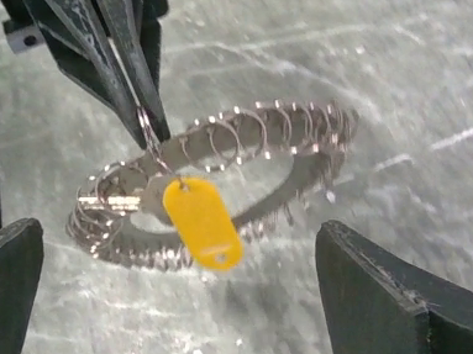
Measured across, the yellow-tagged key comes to 2.1cm.
